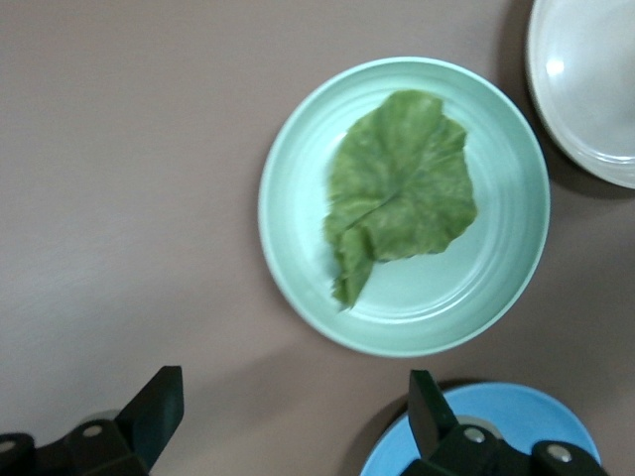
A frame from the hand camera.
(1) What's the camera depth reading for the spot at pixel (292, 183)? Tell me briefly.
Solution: 26.0cm or so.
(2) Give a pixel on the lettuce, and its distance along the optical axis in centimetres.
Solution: (398, 191), 26.9cm
